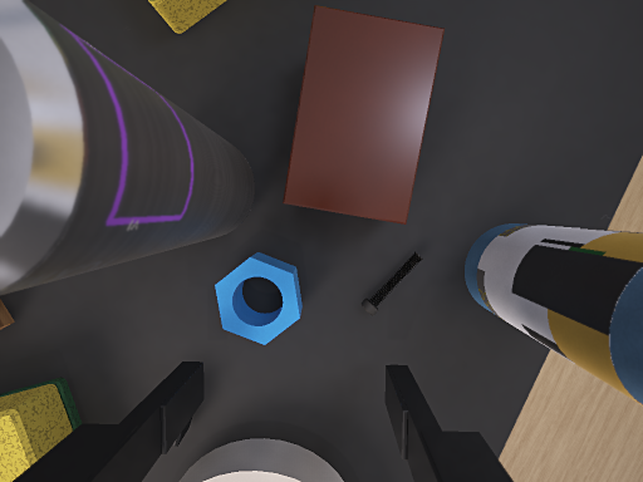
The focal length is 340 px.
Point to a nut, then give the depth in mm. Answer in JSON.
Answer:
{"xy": [249, 318], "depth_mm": 173}

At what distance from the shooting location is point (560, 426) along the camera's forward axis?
108.4cm

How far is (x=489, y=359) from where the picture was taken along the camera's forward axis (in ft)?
0.615

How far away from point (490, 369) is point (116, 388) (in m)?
0.211

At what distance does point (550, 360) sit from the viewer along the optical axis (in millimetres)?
1063

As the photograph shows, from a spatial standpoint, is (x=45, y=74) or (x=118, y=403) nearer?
(x=45, y=74)

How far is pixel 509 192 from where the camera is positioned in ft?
0.586

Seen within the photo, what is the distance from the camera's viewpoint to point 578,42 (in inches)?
6.74

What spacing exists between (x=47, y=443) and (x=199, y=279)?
108 millimetres

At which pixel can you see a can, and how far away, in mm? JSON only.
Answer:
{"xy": [98, 160], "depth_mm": 53}

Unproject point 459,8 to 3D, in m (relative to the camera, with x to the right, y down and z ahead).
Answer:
(0.070, -0.118, 0.170)

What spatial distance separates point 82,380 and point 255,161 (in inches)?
6.22

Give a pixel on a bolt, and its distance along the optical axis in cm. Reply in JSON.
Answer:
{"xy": [389, 285], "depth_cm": 17.6}

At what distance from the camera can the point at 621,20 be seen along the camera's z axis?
0.170 m

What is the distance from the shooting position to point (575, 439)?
108.8cm

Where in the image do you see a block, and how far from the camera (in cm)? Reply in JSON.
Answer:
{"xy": [362, 114], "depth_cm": 13.1}

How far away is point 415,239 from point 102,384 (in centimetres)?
19.3

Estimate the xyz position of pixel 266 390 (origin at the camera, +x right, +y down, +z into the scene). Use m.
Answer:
(-0.031, 0.085, 0.190)

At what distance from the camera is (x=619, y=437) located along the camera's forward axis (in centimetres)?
108.6

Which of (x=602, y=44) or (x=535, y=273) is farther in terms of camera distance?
(x=602, y=44)
